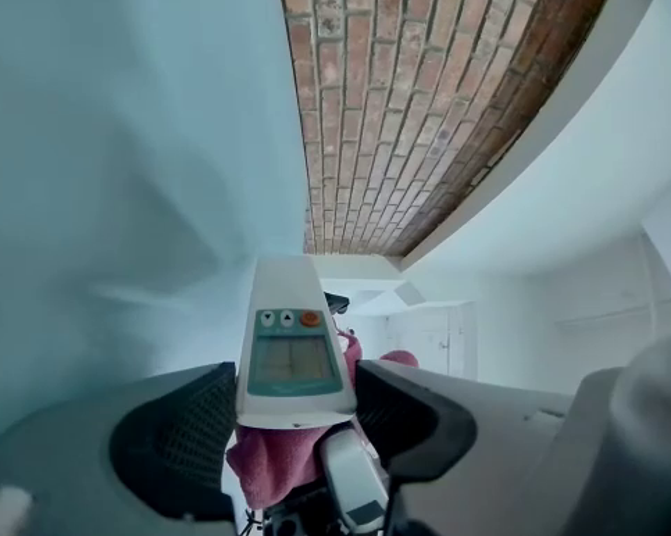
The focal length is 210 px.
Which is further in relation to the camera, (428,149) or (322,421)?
(428,149)

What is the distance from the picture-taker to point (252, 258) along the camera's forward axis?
0.772 ft

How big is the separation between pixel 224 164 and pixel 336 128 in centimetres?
50.6

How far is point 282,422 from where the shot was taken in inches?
3.07

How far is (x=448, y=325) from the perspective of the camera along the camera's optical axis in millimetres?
3285

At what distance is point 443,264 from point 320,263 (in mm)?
845

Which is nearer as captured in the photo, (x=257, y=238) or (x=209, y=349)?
(x=209, y=349)

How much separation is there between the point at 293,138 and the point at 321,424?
0.529 meters

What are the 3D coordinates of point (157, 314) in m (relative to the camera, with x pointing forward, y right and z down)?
(0.085, -0.092, 0.026)

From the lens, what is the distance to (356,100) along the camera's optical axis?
0.450 m

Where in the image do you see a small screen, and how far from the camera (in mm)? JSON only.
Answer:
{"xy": [293, 360], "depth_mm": 95}

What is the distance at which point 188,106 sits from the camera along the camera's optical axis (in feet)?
0.292

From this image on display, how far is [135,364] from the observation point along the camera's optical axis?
6.8cm

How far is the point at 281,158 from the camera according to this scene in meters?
0.339

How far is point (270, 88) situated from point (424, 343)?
15.047ft

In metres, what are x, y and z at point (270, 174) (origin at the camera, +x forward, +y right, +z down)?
(0.280, -0.093, -0.139)

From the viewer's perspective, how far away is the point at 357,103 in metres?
0.457

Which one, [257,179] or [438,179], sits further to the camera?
[438,179]

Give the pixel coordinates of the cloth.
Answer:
(275, 454)
